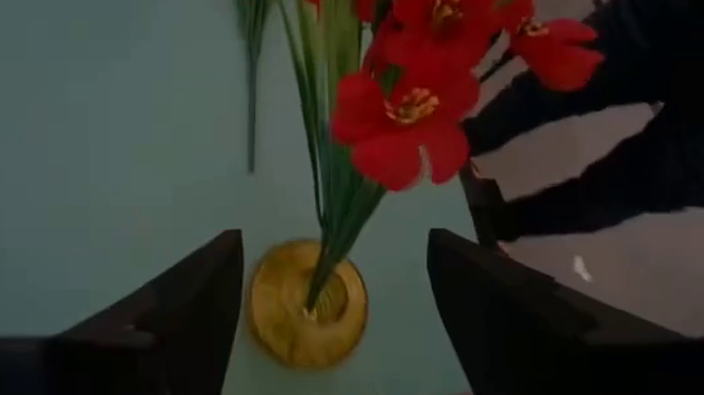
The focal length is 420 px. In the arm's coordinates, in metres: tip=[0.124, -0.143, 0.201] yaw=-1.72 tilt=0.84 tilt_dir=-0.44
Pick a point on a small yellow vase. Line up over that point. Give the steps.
Small yellow vase: pixel (307, 304)
Where the gripper would land: (246, 310)
Gap right in the picture ≈ 0.029 m
Gap up in the picture ≈ 0.002 m
Picture right, in the arm's axes = (cos(yaw), sin(yaw)) = (cos(-1.72), sin(-1.72)) = (-0.149, -0.989)
Picture up, in the arm's axes = (-sin(yaw), cos(yaw)) = (0.989, -0.149)
Move = gap right * picture right + gap up * picture up = 0.029 * (-0.149, -0.989) + 0.002 * (0.989, -0.149) = (-0.002, -0.029) m
Goal = tip + move = (0.124, -0.143) + (-0.002, -0.029) = (0.122, -0.172) m
Length of the move = sqrt((-0.002)^2 + (-0.029)^2) = 0.029 m
Lined up to begin with (within 0.02 m)? 0.029 >= 0.02, so no
